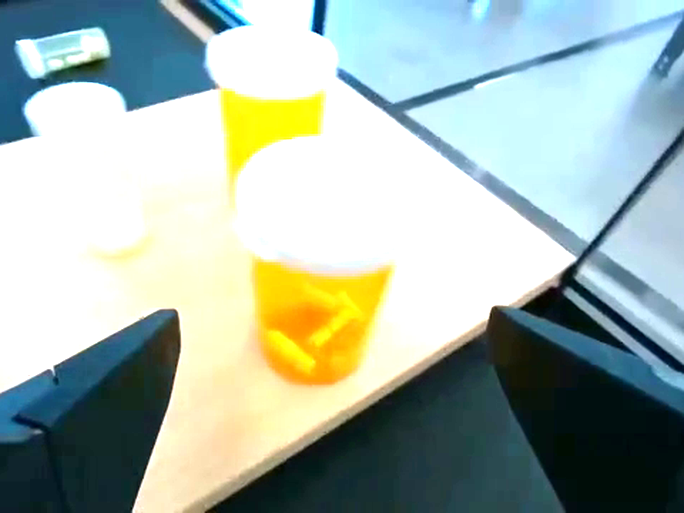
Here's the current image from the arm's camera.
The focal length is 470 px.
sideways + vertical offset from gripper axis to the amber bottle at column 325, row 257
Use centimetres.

0.5 centimeters left; 1.9 centimeters up

